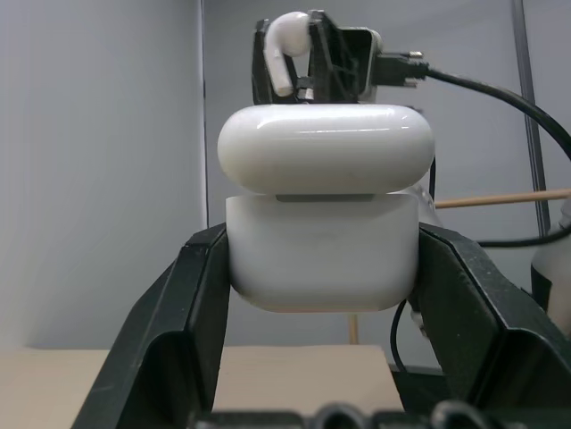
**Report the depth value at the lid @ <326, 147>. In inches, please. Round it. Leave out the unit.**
3

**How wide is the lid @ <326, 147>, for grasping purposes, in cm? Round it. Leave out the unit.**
2

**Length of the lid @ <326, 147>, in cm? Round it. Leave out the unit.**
5

